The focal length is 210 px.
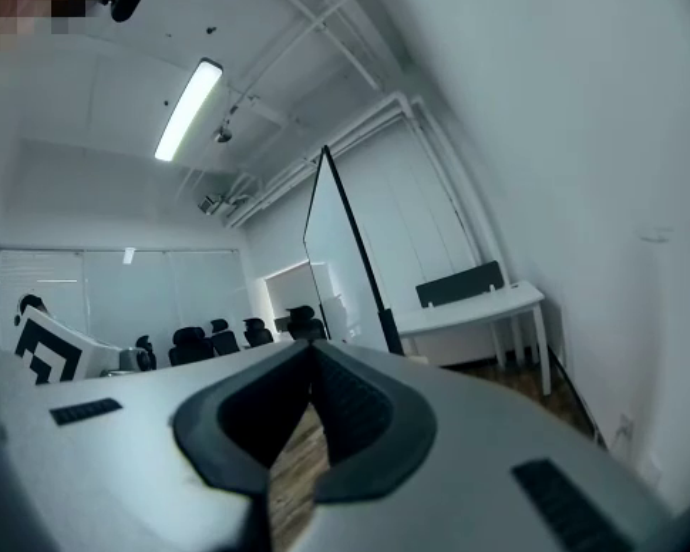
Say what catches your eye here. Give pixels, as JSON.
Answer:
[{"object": "whiteboard", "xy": [339, 241]}]

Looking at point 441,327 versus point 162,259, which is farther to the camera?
point 162,259

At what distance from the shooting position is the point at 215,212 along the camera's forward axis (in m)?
3.18

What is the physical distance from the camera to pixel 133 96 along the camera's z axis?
1.12 meters

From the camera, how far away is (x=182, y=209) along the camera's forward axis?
2.74 meters

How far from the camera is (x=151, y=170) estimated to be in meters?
2.29

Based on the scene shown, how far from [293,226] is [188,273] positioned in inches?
69.71

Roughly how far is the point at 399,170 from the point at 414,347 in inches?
77.68

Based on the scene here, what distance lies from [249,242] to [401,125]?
10.377 ft

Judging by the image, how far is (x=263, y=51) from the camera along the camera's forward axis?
4.385 feet

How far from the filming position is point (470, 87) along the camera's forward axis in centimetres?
99.3

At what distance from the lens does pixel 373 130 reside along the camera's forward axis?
2.09 metres

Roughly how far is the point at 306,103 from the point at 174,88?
1.68 metres

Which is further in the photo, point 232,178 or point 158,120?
point 232,178

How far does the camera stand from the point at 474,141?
1.69 metres

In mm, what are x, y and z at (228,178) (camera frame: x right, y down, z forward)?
(-2240, -1860, 3468)

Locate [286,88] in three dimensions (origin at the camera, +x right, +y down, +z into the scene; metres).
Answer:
(-0.634, -2.242, 1.921)

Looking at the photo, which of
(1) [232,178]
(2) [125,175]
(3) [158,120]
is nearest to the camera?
(3) [158,120]
